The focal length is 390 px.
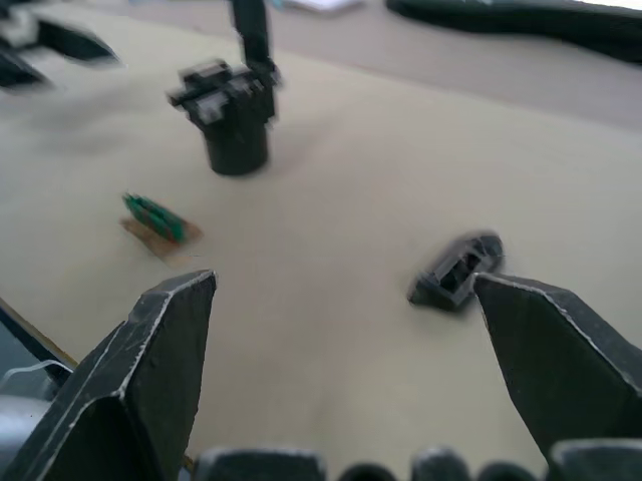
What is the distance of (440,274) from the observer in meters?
0.199

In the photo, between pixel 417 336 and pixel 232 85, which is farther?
pixel 232 85

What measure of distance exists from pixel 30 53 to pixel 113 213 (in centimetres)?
20.2

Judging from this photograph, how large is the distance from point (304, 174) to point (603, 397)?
24.6cm

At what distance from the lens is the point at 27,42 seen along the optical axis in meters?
0.328

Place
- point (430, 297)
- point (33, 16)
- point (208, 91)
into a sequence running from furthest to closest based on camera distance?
1. point (33, 16)
2. point (208, 91)
3. point (430, 297)

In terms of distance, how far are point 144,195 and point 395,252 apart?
17.3 centimetres

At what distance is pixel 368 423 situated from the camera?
0.157m

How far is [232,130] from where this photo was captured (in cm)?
26.6

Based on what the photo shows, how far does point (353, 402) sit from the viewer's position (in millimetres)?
163

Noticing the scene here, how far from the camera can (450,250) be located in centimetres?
21.8

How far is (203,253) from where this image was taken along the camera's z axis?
0.749 feet

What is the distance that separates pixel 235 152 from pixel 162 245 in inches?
3.37

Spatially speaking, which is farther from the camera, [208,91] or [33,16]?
[33,16]

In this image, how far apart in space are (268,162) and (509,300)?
0.241m

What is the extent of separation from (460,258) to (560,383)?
140 millimetres

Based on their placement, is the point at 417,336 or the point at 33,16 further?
the point at 33,16

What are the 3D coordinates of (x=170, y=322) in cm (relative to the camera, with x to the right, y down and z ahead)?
(-2.8, 1.5, 7.3)

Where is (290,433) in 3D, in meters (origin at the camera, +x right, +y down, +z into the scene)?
(-0.013, 0.075, 0.154)

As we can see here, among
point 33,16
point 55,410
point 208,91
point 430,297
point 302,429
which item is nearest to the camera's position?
point 55,410

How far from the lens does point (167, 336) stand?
0.070 m

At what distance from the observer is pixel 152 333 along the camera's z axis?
6.6 cm

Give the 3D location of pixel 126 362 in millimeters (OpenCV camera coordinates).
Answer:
(-30, 19, 61)
